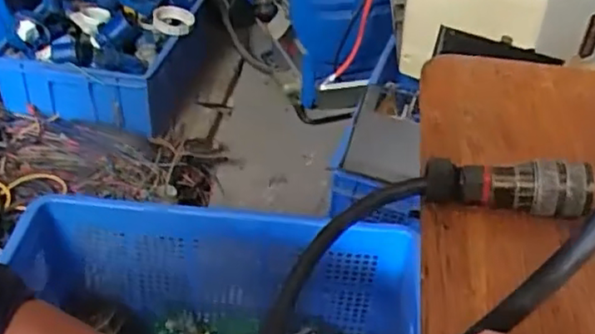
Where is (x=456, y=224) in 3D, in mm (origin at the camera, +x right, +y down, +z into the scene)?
(134, 49, 536)

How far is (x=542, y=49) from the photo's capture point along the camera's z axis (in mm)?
1233

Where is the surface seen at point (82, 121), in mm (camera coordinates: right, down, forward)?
(-519, -110, 1548)

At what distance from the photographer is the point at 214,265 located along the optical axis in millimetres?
1026

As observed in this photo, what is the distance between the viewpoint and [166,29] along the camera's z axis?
165.2 centimetres

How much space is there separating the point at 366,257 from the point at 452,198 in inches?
18.40

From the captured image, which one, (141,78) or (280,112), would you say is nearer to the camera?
(141,78)

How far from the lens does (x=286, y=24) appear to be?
1.698 meters

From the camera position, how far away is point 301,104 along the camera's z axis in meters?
1.788

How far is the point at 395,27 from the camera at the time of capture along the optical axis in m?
1.476

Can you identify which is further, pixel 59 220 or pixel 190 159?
pixel 190 159

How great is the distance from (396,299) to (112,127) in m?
0.874

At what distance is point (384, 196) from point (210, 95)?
1357 millimetres

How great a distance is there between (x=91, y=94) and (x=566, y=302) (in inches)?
50.25

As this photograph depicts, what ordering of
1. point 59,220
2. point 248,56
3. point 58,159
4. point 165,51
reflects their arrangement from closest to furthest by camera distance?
point 59,220, point 58,159, point 165,51, point 248,56

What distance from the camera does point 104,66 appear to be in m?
1.529

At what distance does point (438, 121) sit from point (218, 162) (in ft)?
3.418

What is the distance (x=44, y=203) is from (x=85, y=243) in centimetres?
9.4

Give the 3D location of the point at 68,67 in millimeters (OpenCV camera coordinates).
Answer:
(-541, -235, 1512)

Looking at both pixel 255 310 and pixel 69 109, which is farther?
pixel 69 109

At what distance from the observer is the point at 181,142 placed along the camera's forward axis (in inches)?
62.29

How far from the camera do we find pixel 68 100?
5.027ft

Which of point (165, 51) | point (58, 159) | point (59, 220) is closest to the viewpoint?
point (59, 220)
